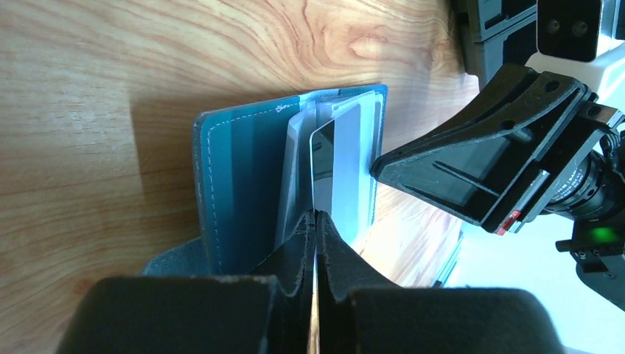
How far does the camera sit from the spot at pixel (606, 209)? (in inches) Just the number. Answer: 9.2
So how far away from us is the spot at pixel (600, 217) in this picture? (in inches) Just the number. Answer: 9.5
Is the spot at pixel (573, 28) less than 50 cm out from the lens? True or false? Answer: True
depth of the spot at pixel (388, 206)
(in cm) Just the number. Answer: 28.7
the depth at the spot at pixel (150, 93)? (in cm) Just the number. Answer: 9.3
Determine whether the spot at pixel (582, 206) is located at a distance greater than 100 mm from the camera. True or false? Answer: True
